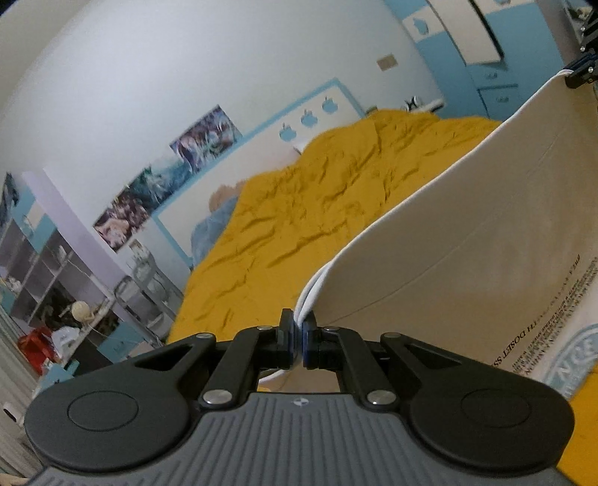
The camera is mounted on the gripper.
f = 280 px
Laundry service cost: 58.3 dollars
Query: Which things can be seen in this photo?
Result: A bed with a headboard, posters on the wall, blue and white cabinets, shelves, a piece of pale printed fabric and a black gripper are in view.
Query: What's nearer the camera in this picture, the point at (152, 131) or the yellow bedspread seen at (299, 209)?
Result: the yellow bedspread seen at (299, 209)
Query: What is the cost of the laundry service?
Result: The laundry service costs 58.3 dollars.
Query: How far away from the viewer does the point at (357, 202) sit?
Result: 0.87 meters
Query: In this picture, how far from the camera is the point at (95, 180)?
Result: 1.58 meters
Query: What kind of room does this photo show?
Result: It shows a bedroom.
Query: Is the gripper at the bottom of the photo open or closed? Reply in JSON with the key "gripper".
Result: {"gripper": "closed"}
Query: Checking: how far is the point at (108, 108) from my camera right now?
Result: 1.41 meters
